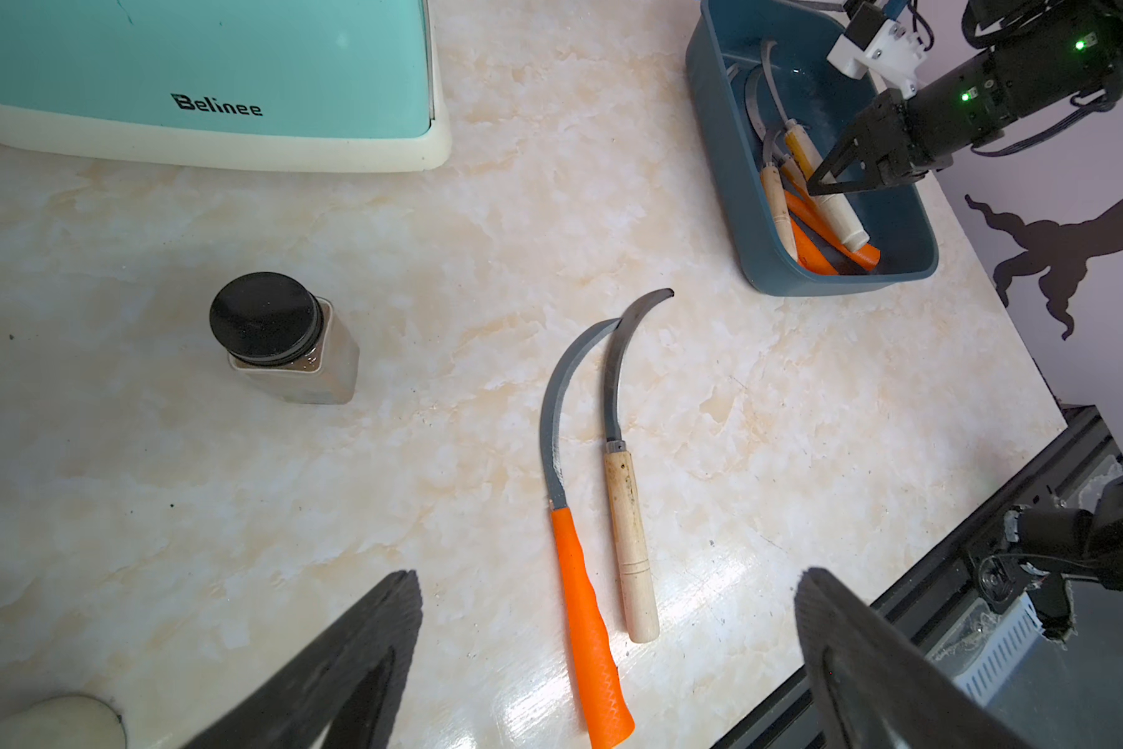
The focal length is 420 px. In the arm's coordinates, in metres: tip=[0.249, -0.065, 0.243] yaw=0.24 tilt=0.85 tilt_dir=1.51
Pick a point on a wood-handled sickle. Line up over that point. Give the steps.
Wood-handled sickle: pixel (617, 459)
Where the gripper would land: (503, 541)
Error right in the picture ~ 0.082 m
Error up in the picture ~ 0.055 m
Picture right, in the arm's axes = (cos(yaw), sin(yaw)) = (cos(0.24), sin(0.24)) = (0.971, 0.238)
Picture up, in the arm's axes = (-sin(yaw), cos(yaw)) = (-0.238, 0.971)
Move = error right * picture right + error up * picture up = 0.082 * (0.971, 0.238) + 0.055 * (-0.238, 0.971) = (0.067, 0.073) m
Goal = tip + move = (0.249, -0.065) + (0.067, 0.073) = (0.316, 0.008) m
Distance to move = sqrt(0.067**2 + 0.073**2) = 0.099 m
Lined up before moving (within 0.02 m)? 0.099 >= 0.02, so no
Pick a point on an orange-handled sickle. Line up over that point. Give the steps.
Orange-handled sickle: pixel (601, 695)
Where the gripper would land: (503, 541)
Error right in the picture ~ 0.068 m
Error up in the picture ~ -0.090 m
Picture right, in the arm's axes = (cos(yaw), sin(yaw)) = (cos(0.24), sin(0.24)) = (0.971, 0.238)
Picture up, in the arm's axes = (-sin(yaw), cos(yaw)) = (-0.238, 0.971)
Move = error right * picture right + error up * picture up = 0.068 * (0.971, 0.238) + (-0.090) * (-0.238, 0.971) = (0.087, -0.071) m
Goal = tip + move = (0.249, -0.065) + (0.087, -0.071) = (0.336, -0.136) m
Distance to move = sqrt(0.087**2 + (-0.071)**2) = 0.112 m
Lined up before moving (within 0.02 m)? 0.112 >= 0.02, so no
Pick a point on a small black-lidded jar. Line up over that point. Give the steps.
Small black-lidded jar: pixel (281, 331)
Where the gripper would land: (503, 541)
Error right in the picture ~ -0.122 m
Error up in the picture ~ 0.095 m
Picture right, in the arm's axes = (cos(yaw), sin(yaw)) = (cos(0.24), sin(0.24)) = (0.971, 0.238)
Picture up, in the arm's axes = (-sin(yaw), cos(yaw)) = (-0.238, 0.971)
Move = error right * picture right + error up * picture up = -0.122 * (0.971, 0.238) + 0.095 * (-0.238, 0.971) = (-0.141, 0.063) m
Goal = tip + move = (0.249, -0.065) + (-0.141, 0.063) = (0.108, -0.002) m
Distance to move = sqrt((-0.141)**2 + 0.063**2) = 0.154 m
Lined up before moving (within 0.02 m)? 0.154 >= 0.02, so no
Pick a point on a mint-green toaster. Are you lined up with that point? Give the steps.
Mint-green toaster: pixel (234, 84)
Where the gripper would land: (503, 541)
Error right in the picture ~ -0.185 m
Error up in the picture ~ 0.246 m
Picture right, in the arm's axes = (cos(yaw), sin(yaw)) = (cos(0.24), sin(0.24)) = (0.971, 0.238)
Picture up, in the arm's axes = (-sin(yaw), cos(yaw)) = (-0.238, 0.971)
Move = error right * picture right + error up * picture up = -0.185 * (0.971, 0.238) + 0.246 * (-0.238, 0.971) = (-0.238, 0.195) m
Goal = tip + move = (0.249, -0.065) + (-0.238, 0.195) = (0.011, 0.130) m
Distance to move = sqrt((-0.238)**2 + 0.195**2) = 0.308 m
Lined up (within 0.02 m)? 0.308 >= 0.02, so no
